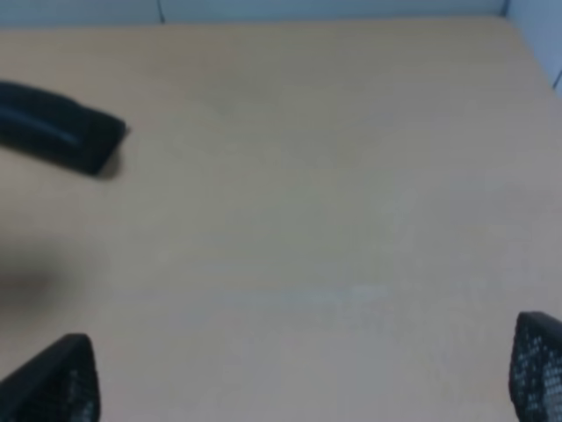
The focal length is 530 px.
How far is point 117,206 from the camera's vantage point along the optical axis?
1.568 feet

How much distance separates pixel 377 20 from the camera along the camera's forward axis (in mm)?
696

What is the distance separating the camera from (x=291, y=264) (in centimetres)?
44.1

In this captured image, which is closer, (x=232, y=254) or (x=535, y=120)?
(x=232, y=254)

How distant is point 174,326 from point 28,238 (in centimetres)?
15.4

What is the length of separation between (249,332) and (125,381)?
0.303 feet

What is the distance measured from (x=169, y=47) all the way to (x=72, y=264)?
0.32 metres

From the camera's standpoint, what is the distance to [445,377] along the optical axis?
38.1 cm

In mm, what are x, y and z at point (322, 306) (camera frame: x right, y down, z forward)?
(31, 74, 416)

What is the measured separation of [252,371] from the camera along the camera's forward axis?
1.246 ft

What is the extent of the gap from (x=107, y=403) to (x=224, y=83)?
1.203ft

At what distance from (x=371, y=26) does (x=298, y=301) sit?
16.51 inches

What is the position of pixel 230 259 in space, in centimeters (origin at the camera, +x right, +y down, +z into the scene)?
(-4.3, 4.0, 44.2)

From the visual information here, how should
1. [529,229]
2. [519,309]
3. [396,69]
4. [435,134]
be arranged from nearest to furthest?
[519,309]
[529,229]
[435,134]
[396,69]

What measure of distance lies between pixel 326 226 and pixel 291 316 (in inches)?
3.73

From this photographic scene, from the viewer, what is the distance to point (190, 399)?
14.42 inches

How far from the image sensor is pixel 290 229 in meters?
0.46

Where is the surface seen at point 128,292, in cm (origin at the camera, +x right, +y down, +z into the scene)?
(-12.0, 6.3, 42.0)

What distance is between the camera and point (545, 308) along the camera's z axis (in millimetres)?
420

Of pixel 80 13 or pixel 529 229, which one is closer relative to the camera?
pixel 529 229

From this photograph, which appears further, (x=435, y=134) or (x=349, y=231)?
(x=435, y=134)

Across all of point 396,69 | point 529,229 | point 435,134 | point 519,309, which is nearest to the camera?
point 519,309

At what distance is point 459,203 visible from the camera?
1.608 ft
